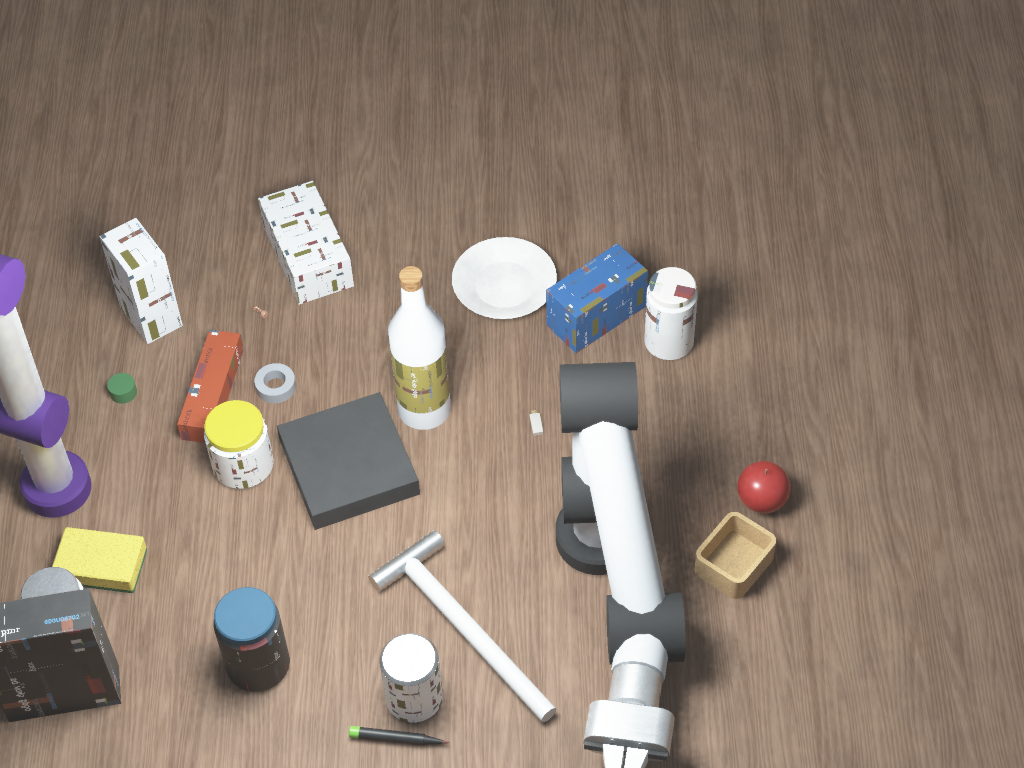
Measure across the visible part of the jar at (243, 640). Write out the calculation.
Physical size ≈ 8.2 cm
Opposite edges: (219, 647), (283, 631)
Size in pixels = √((283 - 219)² + (647 - 631)²) = 66 px
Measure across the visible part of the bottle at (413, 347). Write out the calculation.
Physical size ≈ 7.3 cm
Opposite edges: (391, 350), (445, 344)
Size in pixels = √((445 - 391)² + (350 - 344)²) = 54 px
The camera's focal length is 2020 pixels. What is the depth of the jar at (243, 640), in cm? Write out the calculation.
Distance = focal length · physical size / size in pixels = 2020 · 8.2 / 66 = 251.0 cm
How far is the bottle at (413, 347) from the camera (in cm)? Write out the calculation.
Distance = focal length · physical size / size in pixels = 2020 · 7.3 / 54 = 273.1 cm
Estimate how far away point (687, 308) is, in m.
2.83
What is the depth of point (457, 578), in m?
2.71
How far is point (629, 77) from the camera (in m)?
3.25
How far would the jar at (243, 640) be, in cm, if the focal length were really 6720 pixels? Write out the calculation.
Distance = focal length · physical size / size in pixels = 6720 · 8.2 / 66 = 834.9 cm
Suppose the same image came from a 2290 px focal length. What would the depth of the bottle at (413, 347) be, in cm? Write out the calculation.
Distance = focal length · physical size / size in pixels = 2290 · 7.3 / 54 = 309.6 cm
